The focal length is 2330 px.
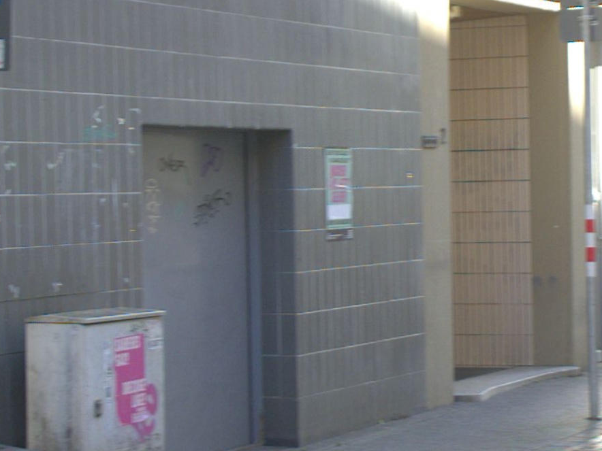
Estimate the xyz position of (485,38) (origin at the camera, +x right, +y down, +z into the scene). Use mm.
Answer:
(1529, -1545, 19402)

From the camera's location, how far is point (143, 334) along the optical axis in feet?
37.0

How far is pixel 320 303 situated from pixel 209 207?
1081 millimetres

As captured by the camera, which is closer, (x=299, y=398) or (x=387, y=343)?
(x=299, y=398)

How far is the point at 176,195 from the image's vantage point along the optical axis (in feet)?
43.2

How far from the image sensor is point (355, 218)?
48.2ft

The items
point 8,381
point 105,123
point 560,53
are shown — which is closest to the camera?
point 8,381

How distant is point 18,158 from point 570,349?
9038mm

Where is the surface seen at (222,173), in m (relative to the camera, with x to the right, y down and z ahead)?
(-0.47, -0.30, 13.76)

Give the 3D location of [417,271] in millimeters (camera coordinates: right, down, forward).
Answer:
(777, 304, 15607)

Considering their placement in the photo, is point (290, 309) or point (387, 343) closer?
point (290, 309)

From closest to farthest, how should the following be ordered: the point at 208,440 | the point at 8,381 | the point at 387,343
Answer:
the point at 8,381 → the point at 208,440 → the point at 387,343

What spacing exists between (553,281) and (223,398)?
6.13m

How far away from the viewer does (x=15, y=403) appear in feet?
36.1

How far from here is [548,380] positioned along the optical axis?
59.1 feet

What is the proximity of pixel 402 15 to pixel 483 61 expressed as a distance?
4.08m

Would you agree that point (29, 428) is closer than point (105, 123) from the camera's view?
Yes

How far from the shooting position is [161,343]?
37.4ft

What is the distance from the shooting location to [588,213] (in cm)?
1916

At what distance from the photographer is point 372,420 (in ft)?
48.9

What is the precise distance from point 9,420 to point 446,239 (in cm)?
578

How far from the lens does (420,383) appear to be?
1560 centimetres

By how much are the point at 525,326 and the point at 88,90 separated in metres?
8.34
